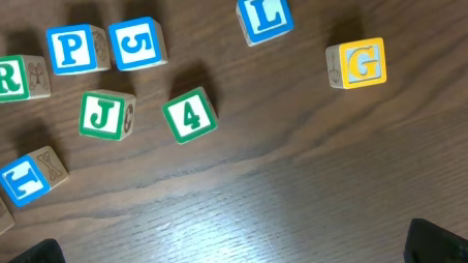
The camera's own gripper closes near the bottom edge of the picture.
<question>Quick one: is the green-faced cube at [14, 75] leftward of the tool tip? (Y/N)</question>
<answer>Y.</answer>
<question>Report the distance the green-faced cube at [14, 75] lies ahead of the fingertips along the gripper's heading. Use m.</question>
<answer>Around 0.148 meters forward.</answer>
